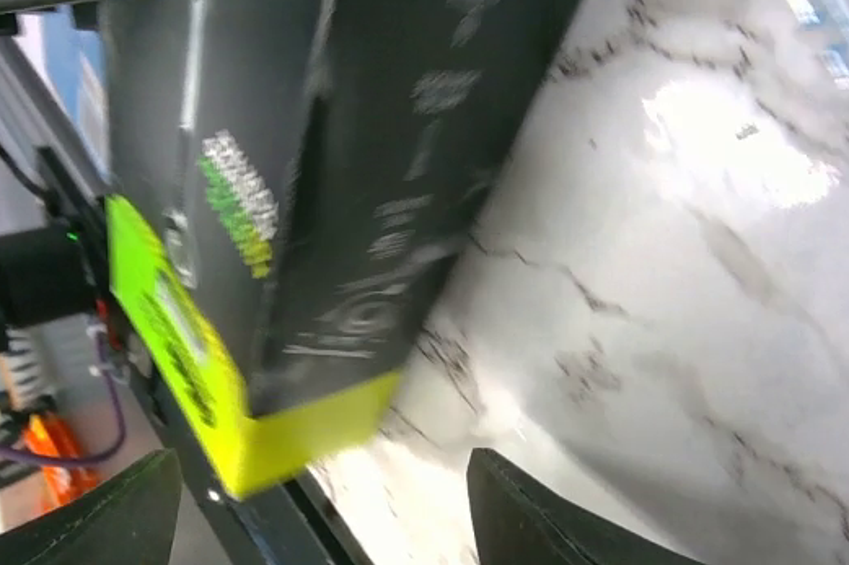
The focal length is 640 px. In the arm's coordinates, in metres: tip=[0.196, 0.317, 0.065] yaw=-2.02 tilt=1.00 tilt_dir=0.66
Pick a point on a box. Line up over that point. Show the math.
Box: at (313, 139)
Going straight down, the gripper lands at: (477, 398)
Error right in the picture ~ 0.006 m, after correcting for the viewing angle (in raw pixels, the point is left of the landing spot)
Error up in the picture ~ 0.073 m
Picture right, in the arm's axes = (cos(yaw), sin(yaw)) = (cos(-2.02), sin(-2.02)) = (-0.434, -0.901)
Picture up, in the arm's axes = (-sin(yaw), cos(yaw)) = (0.901, -0.434)
Move = error right * picture right + error up * picture up = 0.006 * (-0.434, -0.901) + 0.073 * (0.901, -0.434) = (0.063, -0.037) m
Target = tip + move = (0.196, 0.317) + (0.063, -0.037) = (0.259, 0.280) m
Distance to move = sqrt(0.063**2 + (-0.037)**2) = 0.073 m
Lined up already (within 0.02 m)? 0.073 >= 0.02, so no
